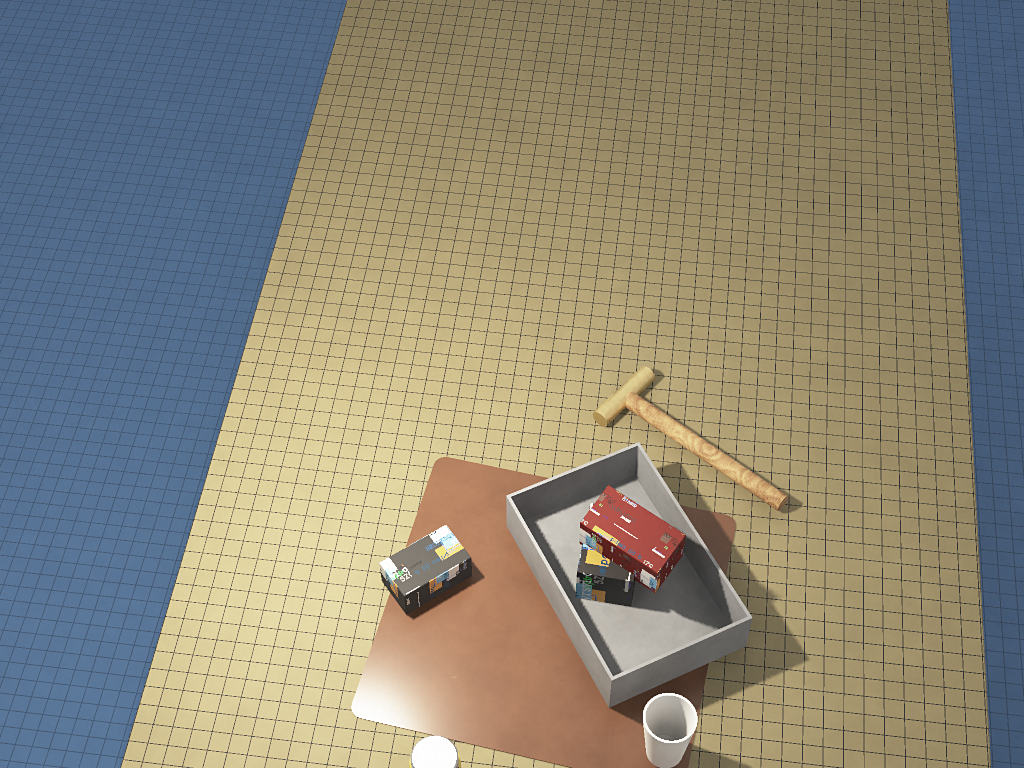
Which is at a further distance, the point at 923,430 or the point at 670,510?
the point at 923,430

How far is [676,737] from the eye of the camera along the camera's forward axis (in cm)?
197.5

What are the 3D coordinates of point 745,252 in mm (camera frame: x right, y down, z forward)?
(363, -204, 2478)

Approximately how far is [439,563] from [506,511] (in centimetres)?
12.5

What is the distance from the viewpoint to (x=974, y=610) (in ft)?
6.871

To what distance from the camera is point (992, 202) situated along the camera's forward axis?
3476 mm

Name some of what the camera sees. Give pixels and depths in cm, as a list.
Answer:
- hammer [683,436]: 223.7 cm

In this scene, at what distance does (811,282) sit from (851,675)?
66.4 centimetres

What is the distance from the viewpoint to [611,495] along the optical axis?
6.688ft

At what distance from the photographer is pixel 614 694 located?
1987 mm

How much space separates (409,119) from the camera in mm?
2662

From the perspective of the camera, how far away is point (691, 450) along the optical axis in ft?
7.331

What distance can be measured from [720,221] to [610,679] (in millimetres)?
863

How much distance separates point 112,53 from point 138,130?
0.918 feet

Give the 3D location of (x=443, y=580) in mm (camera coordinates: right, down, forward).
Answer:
(-90, 257, 2087)

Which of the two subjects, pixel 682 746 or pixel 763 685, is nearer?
pixel 682 746

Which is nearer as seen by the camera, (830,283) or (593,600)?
(593,600)

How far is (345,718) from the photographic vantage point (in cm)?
200.5
